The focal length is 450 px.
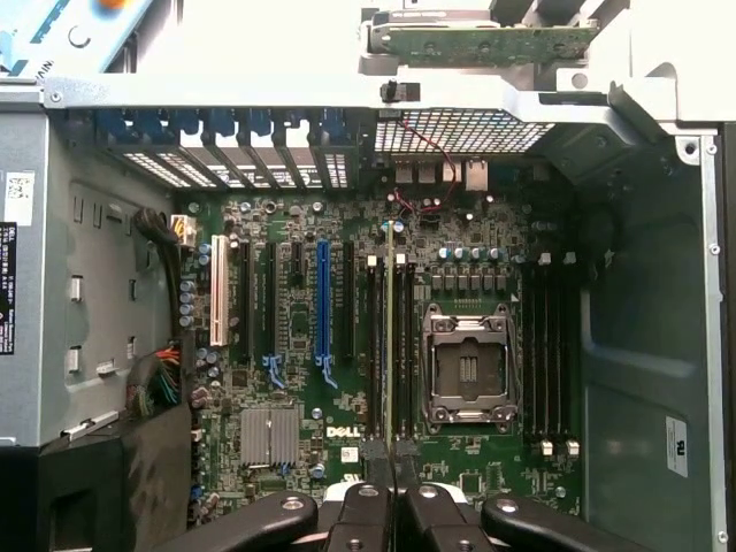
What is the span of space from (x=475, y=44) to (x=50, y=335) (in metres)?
0.330

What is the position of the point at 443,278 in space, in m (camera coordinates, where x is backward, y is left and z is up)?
(-0.364, -0.061, 0.002)

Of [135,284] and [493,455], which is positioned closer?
[135,284]

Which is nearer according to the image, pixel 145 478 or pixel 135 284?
pixel 145 478

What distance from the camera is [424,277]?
0.366 metres

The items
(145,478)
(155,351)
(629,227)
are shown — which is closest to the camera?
(145,478)

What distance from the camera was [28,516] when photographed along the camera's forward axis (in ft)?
0.688

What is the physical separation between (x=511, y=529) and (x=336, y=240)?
11.52 inches

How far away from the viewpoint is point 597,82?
0.237 metres

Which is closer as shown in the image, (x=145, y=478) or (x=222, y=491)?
(x=145, y=478)

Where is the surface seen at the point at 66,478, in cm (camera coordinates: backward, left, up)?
(-22.1, 14.8, -9.8)

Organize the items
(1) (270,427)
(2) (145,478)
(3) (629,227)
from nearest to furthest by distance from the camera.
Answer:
(2) (145,478)
(3) (629,227)
(1) (270,427)

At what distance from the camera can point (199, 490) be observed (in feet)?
1.162

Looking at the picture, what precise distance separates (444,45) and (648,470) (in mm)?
322

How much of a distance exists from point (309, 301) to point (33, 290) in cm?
18.7

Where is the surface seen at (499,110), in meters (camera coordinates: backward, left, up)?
(-0.225, -0.066, 0.085)

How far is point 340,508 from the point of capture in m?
0.102

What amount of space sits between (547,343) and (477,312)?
0.203ft

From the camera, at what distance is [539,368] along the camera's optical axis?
362 mm

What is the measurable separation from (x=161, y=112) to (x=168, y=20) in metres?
0.197

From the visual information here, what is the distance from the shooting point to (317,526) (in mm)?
97

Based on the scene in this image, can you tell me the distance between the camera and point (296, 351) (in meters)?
0.362

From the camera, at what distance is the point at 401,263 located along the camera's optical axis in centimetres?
34.9
